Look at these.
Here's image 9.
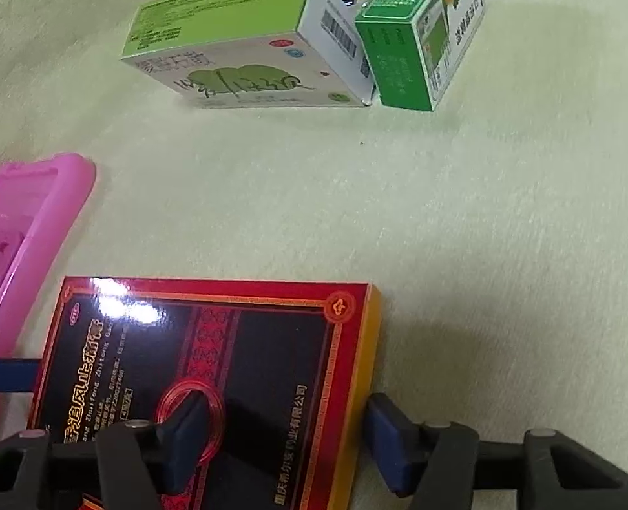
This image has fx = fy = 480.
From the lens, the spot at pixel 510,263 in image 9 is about seven inches away.
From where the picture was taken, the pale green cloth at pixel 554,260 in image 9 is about seven inches away.
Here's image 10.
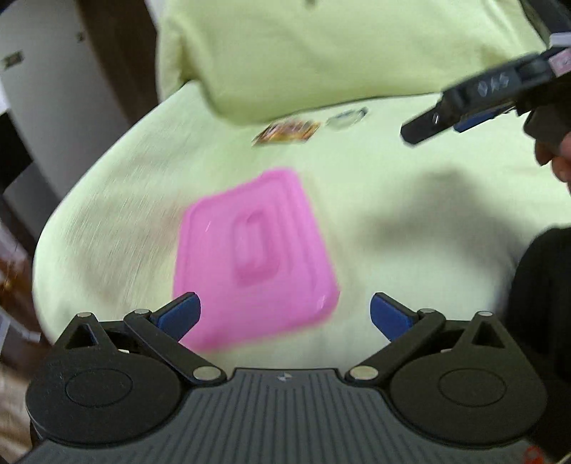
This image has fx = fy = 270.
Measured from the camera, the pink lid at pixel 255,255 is eleven inches away.
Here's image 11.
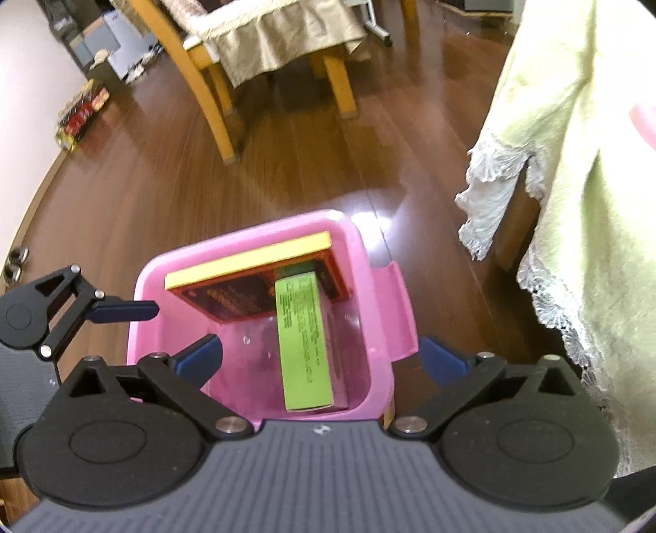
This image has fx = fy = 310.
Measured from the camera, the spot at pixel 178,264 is eleven inches away.
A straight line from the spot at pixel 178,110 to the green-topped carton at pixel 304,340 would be sixty inches long.
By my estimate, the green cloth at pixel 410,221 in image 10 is ten inches from the camera.
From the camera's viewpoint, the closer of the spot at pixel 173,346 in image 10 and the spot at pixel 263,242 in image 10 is the spot at pixel 173,346 in image 10.
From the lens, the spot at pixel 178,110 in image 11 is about fifty-one inches away.
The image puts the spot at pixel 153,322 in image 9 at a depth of seven inches.
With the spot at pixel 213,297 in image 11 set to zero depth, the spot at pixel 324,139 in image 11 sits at twenty-one inches.
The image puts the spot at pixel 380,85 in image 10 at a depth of twenty inches.
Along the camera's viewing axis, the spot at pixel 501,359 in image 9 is six inches out.
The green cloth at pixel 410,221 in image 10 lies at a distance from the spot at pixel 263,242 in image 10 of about seven inches.
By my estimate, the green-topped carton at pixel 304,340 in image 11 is ten inches from the camera.
